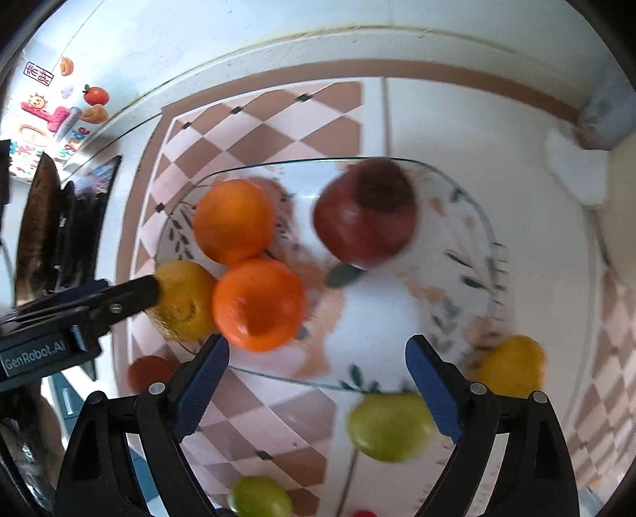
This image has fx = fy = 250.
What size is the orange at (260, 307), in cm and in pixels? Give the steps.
Real size ≈ 5.5 cm
Opposite edges: (239, 264), (279, 345)
Apparent size = sqrt((279 - 239)^2 + (345 - 264)^2) = 90 px
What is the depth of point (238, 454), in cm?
18.9
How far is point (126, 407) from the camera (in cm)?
5.7
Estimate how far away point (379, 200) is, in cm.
11.4
